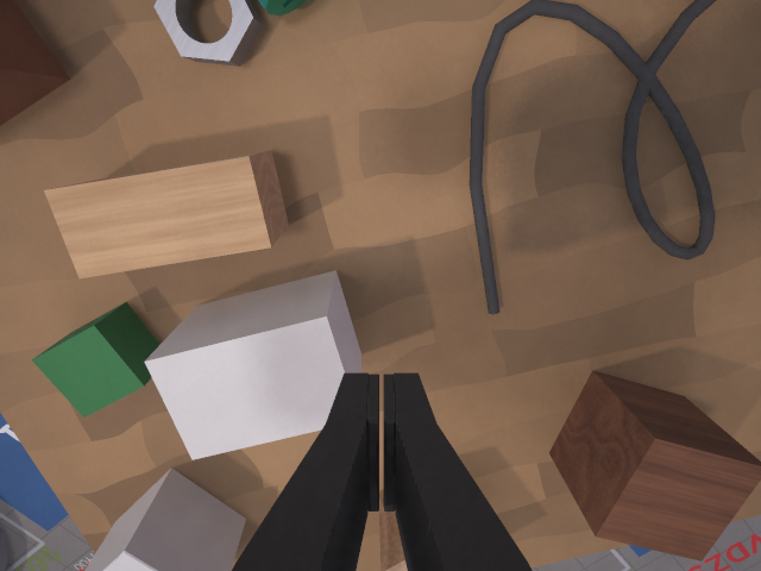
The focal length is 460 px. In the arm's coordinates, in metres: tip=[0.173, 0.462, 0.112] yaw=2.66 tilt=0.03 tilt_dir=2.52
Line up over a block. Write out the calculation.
Block: at (257, 365)
Spot straight below the gripper: (374, 288)
Gap right in the picture ≈ -0.038 m
Gap up in the picture ≈ -0.009 m
Picture right, in the arm's axes = (cos(yaw), sin(yaw)) = (cos(2.66), sin(2.66)) = (-0.886, 0.463)
Picture up, in the arm's axes = (-sin(yaw), cos(yaw)) = (-0.463, -0.886)
Move = gap right × picture right + gap up × picture up = -0.038 × (-0.886, 0.463) + (-0.009) × (-0.463, -0.886) = (0.038, -0.010) m
New position = tip + move = (0.173, 0.462) + (0.038, -0.010) = (0.211, 0.452) m
Length of the move = √(0.038² + (-0.010)²) = 0.039 m
Lined up before the move (within 0.02 m)? 0.039 ≥ 0.02, so no
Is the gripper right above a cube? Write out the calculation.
Cube: at (171, 532)
Spot straight below the gripper: (374, 288)
Gap right in the picture ≈ -0.086 m
Gap up in the picture ≈ -0.095 m
Picture right, in the arm's axes = (cos(yaw), sin(yaw)) = (cos(2.66), sin(2.66)) = (-0.886, 0.463)
Picture up, in the arm's axes = (-sin(yaw), cos(yaw)) = (-0.463, -0.886)
Move = gap right × picture right + gap up × picture up = -0.086 × (-0.886, 0.463) + (-0.095) × (-0.463, -0.886) = (0.120, 0.044) m
New position = tip + move = (0.173, 0.462) + (0.120, 0.044) = (0.293, 0.506) m
Length of the move = √(0.120² + 0.044²) = 0.128 m
Lined up (within 0.02 m)? 0.128 ≥ 0.02, so no
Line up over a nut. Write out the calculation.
Nut: at (218, 51)
Spot straight below the gripper: (374, 288)
Gap right in the picture ≈ -0.048 m
Gap up in the picture ≈ 0.084 m
Picture right, in the arm's axes = (cos(yaw), sin(yaw)) = (cos(2.66), sin(2.66)) = (-0.886, 0.463)
Picture up, in the arm's axes = (-sin(yaw), cos(yaw)) = (-0.463, -0.886)
Move = gap right × picture right + gap up × picture up = -0.048 × (-0.886, 0.463) + 0.084 × (-0.463, -0.886) = (0.004, -0.097) m
New position = tip + move = (0.173, 0.462) + (0.004, -0.097) = (0.177, 0.365) m
Length of the move = √(0.004² + (-0.097)²) = 0.097 m
Lined up before the move (within 0.02 m)? 0.097 ≥ 0.02, so no
